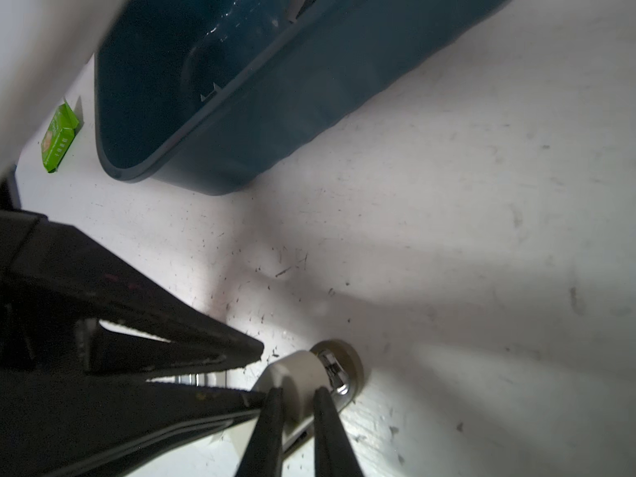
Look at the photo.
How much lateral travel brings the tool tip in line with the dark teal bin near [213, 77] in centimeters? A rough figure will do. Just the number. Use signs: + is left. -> 6
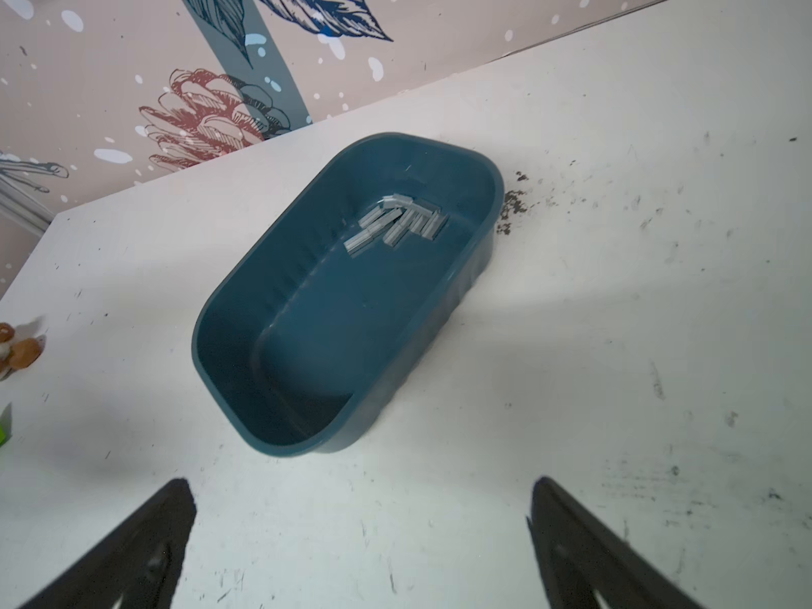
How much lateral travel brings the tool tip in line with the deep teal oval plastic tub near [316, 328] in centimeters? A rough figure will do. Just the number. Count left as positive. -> 4
